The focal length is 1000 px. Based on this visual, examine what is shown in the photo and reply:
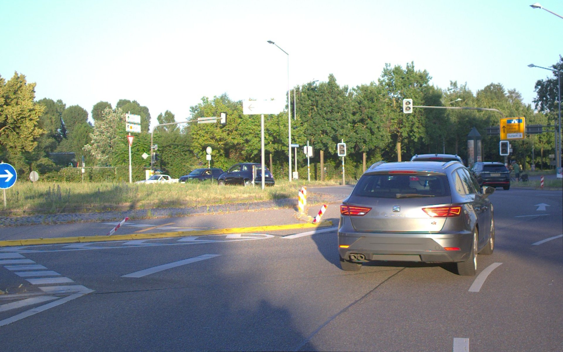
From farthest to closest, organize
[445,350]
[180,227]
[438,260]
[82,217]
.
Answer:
[82,217]
[180,227]
[438,260]
[445,350]

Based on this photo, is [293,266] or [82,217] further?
[82,217]

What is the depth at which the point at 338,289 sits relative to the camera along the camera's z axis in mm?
11368

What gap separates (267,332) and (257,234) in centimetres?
969

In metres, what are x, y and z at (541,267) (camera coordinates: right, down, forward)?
(3.56, 1.29, 13.67)

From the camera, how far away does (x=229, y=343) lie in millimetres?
8124

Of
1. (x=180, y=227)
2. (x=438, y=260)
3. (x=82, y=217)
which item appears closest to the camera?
(x=438, y=260)

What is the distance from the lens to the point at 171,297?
1058 centimetres

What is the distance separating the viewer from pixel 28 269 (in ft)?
42.1

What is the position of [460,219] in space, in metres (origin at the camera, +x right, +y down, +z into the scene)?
(2.11, 0.54, 11.74)

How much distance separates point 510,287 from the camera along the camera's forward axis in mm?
11776

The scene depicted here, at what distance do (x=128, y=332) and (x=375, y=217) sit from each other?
410cm

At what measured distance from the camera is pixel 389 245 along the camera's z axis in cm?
1180

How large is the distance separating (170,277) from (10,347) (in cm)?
439

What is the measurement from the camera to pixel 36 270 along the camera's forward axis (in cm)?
1263

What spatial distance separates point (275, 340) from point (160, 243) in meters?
8.29

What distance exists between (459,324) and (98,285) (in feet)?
14.3

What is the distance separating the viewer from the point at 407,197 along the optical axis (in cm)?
1176

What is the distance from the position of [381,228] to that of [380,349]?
385 cm

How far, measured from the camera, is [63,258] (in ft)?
46.5

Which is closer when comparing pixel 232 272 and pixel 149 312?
pixel 149 312

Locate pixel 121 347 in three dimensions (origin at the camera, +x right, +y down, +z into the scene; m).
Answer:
(-1.23, 1.36, 7.85)

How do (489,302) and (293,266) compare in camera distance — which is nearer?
(489,302)
